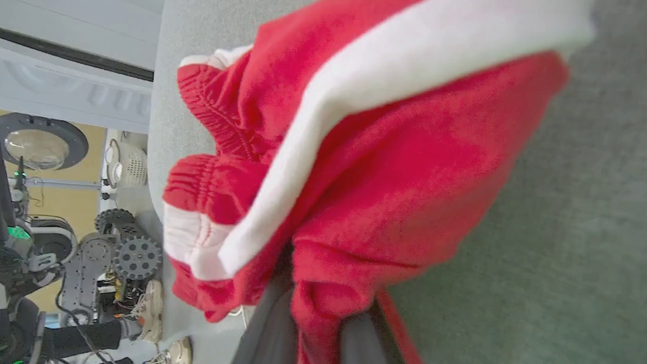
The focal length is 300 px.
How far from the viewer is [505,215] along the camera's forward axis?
101 mm

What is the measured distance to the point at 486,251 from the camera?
0.346 ft

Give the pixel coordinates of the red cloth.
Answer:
(417, 174)

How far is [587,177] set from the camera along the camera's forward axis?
8.7cm

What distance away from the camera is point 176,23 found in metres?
0.311

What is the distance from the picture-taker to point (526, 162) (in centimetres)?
9.7

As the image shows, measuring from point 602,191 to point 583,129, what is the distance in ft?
0.063

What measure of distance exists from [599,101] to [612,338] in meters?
0.070

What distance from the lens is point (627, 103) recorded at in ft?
0.267

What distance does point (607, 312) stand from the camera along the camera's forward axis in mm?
84

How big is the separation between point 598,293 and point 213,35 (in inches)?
11.04

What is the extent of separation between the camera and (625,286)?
8.1cm

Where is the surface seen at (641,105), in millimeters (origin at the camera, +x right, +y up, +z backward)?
(88, 21, -80)

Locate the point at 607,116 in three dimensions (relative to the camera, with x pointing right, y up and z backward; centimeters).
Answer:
(8.2, 1.9, -8.4)
